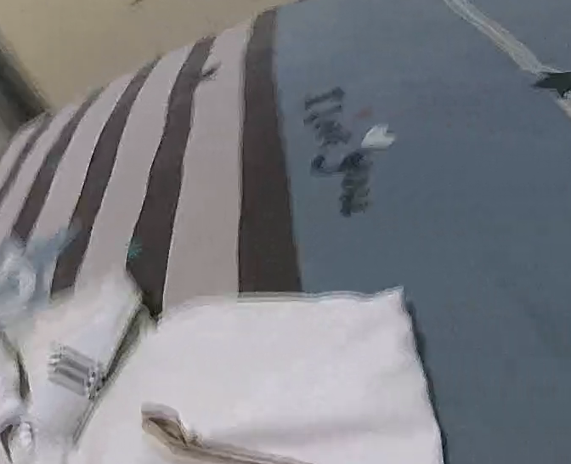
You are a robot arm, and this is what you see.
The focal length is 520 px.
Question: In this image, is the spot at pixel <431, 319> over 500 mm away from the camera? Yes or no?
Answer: no

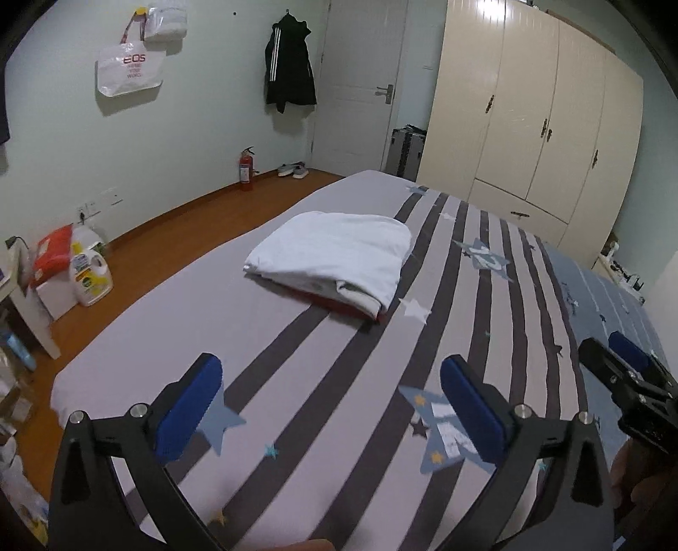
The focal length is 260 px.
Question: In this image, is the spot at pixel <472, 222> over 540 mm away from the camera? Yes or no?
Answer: yes

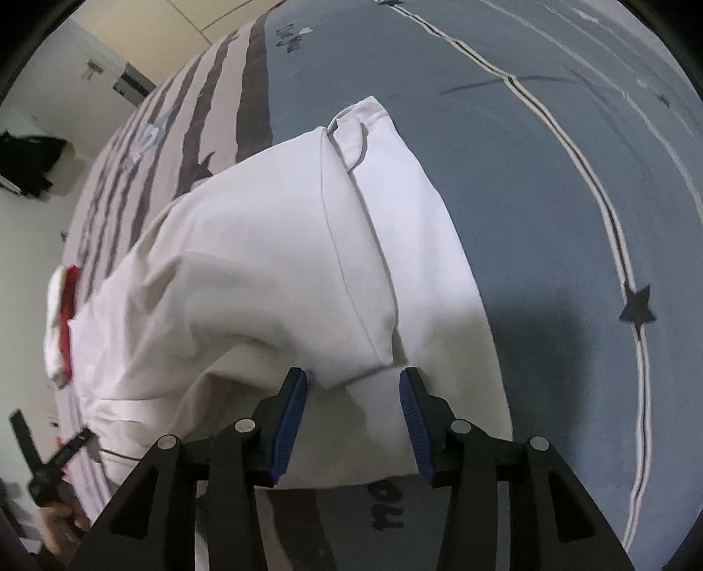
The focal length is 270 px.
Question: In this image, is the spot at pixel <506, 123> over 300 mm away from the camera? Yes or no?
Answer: no

